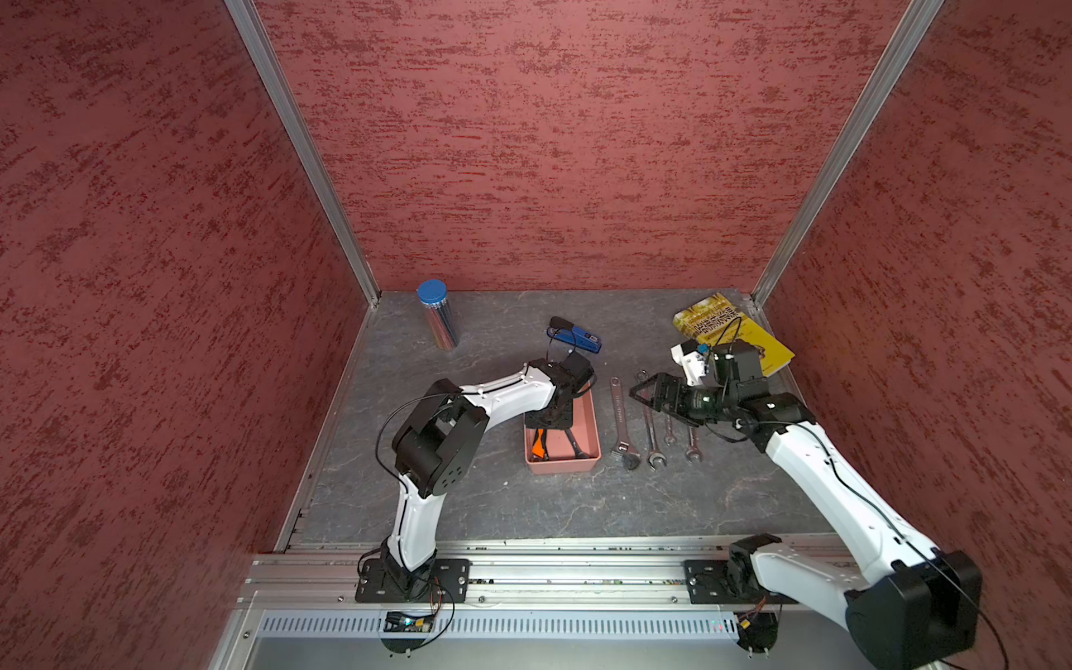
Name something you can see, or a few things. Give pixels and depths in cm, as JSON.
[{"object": "long silver combination wrench", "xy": [624, 444], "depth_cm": 92.7}, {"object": "aluminium front rail frame", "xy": [591, 607], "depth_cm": 73.5}, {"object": "blue capped clear tube", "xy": [432, 293], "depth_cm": 95.4}, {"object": "blue stapler", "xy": [557, 327], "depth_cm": 112.4}]
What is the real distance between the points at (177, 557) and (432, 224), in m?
0.82
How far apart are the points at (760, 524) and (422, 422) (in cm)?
72.4
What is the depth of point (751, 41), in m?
0.76
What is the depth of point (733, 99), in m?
0.84
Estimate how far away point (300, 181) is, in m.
0.92
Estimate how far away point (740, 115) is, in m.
0.86
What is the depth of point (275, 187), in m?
0.83
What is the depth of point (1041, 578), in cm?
55.6
